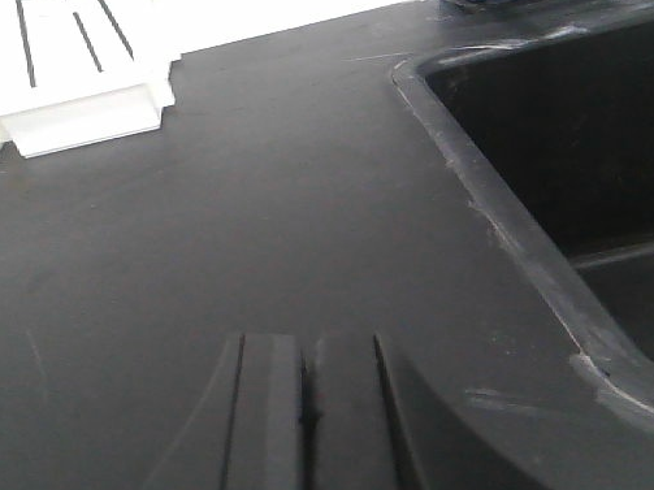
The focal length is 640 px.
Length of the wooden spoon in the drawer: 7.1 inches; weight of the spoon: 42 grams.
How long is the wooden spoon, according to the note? The wooden spoon is 7.1 inches long.
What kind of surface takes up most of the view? a smooth, dark countertop
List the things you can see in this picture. dark countertop, sunken black basin, white slotted object, gripper fingers
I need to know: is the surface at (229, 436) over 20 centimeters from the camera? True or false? False
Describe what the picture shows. A gripper's dark fingers point over a scuffed black surface, with a sunken rectangular basin on the right and a white slotted object at the top left.
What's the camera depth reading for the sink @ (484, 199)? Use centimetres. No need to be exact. 39 centimeters
